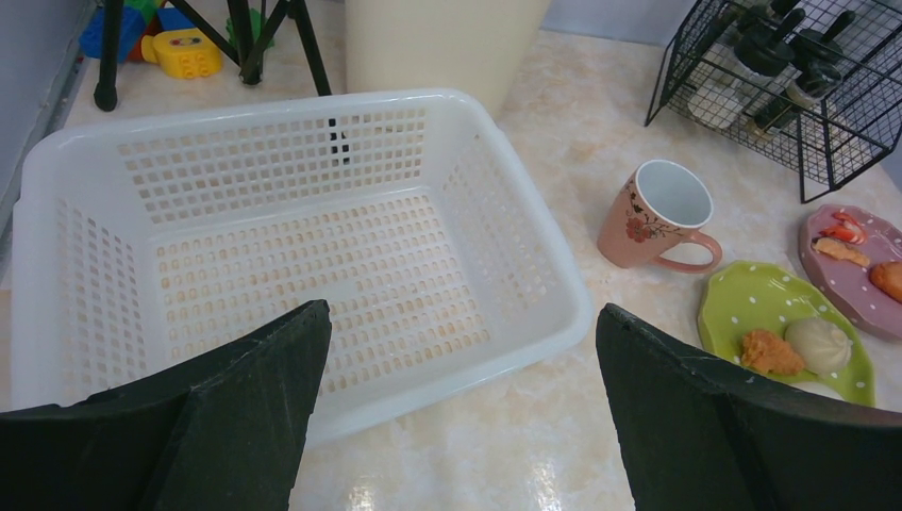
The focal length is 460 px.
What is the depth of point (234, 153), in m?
0.373
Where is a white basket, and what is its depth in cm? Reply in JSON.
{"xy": [287, 257], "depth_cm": 41.8}
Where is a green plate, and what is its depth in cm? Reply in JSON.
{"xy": [745, 293], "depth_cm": 51.5}
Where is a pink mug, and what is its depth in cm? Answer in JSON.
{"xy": [657, 216], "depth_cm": 41.4}
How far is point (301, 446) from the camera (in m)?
0.125
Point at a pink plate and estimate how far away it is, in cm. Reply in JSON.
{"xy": [852, 285], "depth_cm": 55.9}
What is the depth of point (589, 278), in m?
0.488
